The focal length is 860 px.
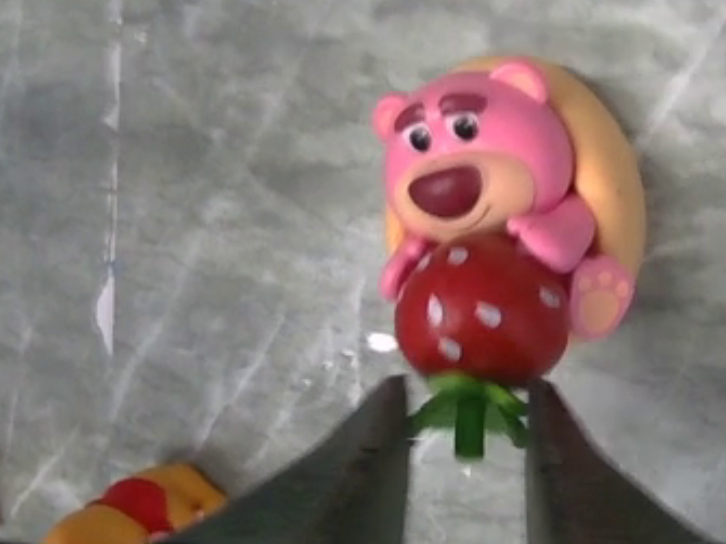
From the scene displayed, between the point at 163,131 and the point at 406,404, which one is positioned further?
the point at 163,131

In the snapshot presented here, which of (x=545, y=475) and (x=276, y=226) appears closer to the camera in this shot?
(x=545, y=475)

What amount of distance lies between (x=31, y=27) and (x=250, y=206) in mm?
78

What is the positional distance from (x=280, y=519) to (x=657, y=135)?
4.60 inches

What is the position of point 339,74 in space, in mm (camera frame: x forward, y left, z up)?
(199, 5, 45)

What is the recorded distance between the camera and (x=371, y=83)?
19.5 cm

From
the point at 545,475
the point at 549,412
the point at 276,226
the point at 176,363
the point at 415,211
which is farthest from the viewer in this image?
the point at 176,363

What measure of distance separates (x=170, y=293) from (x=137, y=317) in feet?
0.048

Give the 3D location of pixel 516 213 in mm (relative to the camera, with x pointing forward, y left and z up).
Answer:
(148, -27, 10)

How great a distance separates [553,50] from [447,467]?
10.3 centimetres

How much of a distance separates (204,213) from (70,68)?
0.053m

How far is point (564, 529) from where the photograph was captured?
0.080m

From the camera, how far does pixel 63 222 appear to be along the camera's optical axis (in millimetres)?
253

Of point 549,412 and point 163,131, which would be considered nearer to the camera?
point 549,412

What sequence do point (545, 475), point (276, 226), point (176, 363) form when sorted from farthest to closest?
point (176, 363)
point (276, 226)
point (545, 475)

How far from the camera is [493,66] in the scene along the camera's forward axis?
0.161 m

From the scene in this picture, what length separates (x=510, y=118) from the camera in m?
0.148

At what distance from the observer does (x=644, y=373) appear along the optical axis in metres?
0.179

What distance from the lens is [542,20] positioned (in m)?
0.173

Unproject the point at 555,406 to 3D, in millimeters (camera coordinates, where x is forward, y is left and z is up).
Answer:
(124, -29, -20)

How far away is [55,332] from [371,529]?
0.192 meters

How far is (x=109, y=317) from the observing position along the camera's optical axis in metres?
0.253

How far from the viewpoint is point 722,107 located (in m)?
0.159
